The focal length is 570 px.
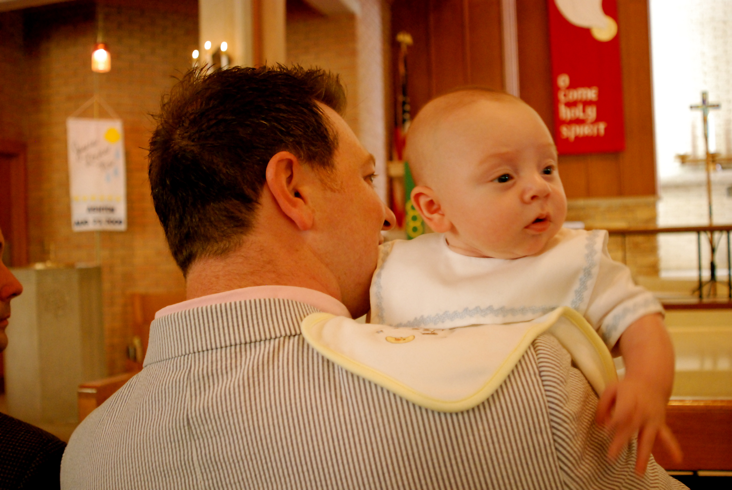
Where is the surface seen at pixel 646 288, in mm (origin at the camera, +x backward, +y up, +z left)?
(-6711, -512, -3331)

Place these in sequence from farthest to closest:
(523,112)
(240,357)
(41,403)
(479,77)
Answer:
(479,77) → (41,403) → (523,112) → (240,357)

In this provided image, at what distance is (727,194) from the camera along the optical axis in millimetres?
10016

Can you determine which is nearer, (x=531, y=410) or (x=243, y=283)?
(x=531, y=410)

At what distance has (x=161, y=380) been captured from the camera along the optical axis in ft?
2.40

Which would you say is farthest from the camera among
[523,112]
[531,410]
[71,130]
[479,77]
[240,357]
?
[479,77]

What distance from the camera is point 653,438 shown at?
0.67m

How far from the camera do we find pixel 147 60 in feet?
22.1

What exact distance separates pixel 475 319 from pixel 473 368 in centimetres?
30

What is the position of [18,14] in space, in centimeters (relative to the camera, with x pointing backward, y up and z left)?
(-671, 274, 412)

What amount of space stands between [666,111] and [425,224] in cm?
898

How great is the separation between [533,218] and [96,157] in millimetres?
6435

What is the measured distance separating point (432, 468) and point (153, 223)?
6681 mm

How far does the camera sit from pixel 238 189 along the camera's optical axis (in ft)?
2.72

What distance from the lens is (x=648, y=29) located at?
6992 millimetres

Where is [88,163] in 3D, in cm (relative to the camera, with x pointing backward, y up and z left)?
(-632, 91, 310)

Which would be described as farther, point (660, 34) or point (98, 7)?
point (660, 34)

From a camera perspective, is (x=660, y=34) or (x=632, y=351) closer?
(x=632, y=351)

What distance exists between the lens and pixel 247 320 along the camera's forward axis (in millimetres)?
723

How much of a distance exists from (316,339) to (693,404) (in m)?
1.06

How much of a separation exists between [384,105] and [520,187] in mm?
6394

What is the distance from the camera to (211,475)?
25.7 inches

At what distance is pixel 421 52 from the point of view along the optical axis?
300 inches
